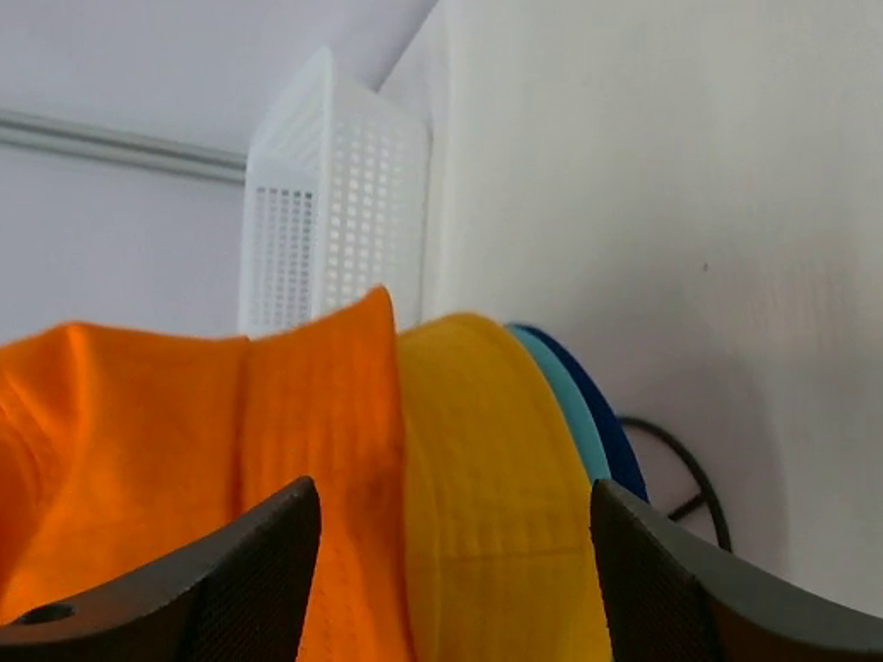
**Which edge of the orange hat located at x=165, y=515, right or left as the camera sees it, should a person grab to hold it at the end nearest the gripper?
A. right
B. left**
A

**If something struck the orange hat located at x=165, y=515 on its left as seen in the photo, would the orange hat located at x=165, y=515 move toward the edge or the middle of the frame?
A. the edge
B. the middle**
B

